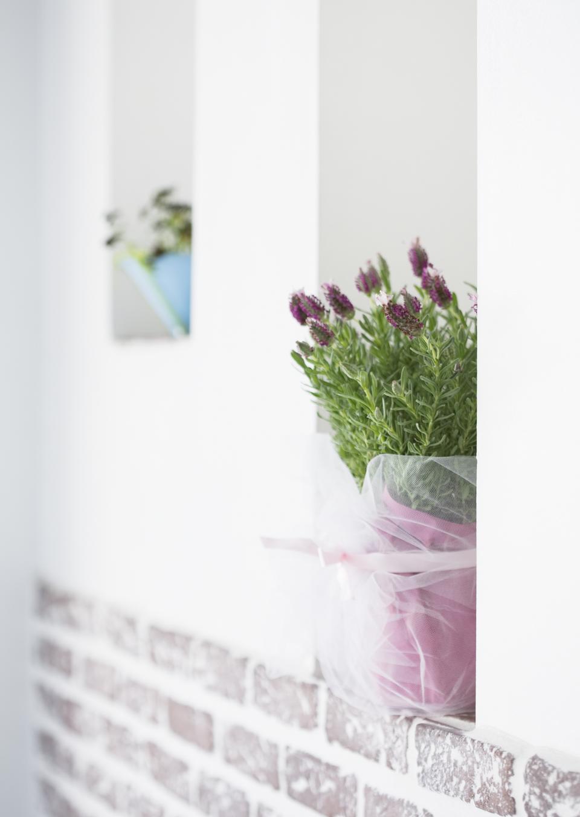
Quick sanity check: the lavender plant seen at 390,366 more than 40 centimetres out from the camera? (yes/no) Yes
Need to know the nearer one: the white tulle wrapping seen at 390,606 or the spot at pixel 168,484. white tulle wrapping seen at 390,606
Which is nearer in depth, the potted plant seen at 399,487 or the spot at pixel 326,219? potted plant seen at 399,487
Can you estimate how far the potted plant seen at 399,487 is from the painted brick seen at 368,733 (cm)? 21.0
